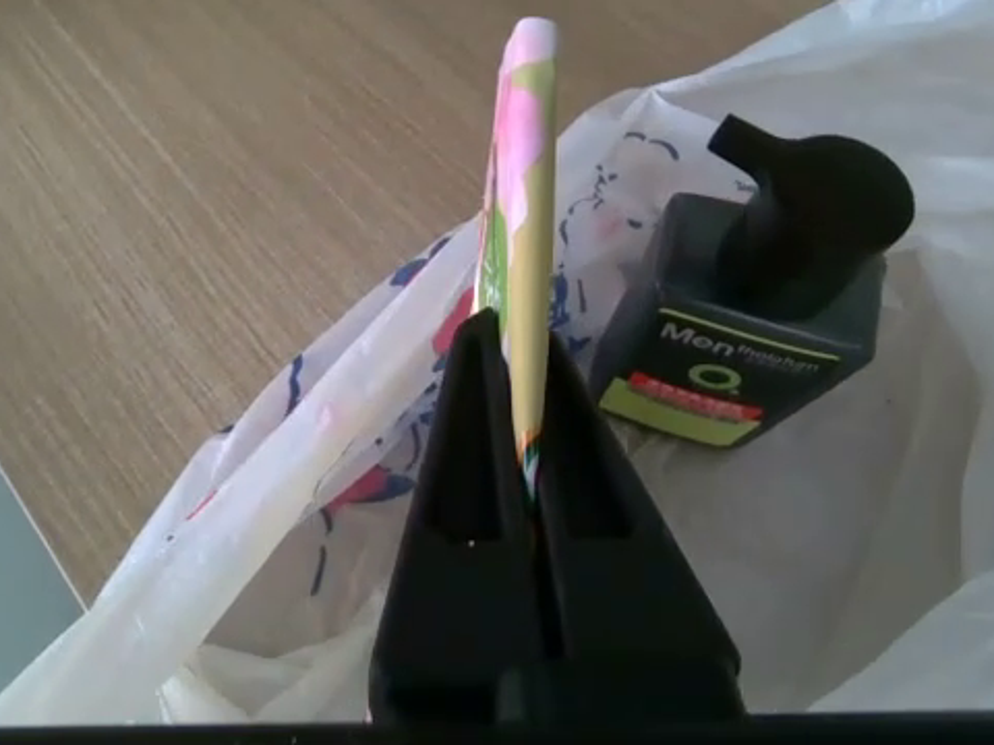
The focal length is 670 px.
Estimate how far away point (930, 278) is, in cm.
25.4
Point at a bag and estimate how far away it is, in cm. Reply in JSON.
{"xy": [893, 530], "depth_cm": 23.5}
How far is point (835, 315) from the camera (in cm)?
16.9
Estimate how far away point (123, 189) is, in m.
0.286
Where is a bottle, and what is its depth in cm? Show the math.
Position in the image: (742, 330)
Endpoints: (653, 239), (874, 343)
Size in the image = sqrt((874 - 653)**2 + (343 - 239)**2) = 244 px
Real size ~ 6.1 cm
Depth = focal length * real size / size in the image = 670 * 6.1 / 244 = 16.7 cm
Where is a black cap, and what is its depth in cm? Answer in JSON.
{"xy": [829, 210], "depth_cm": 13.7}
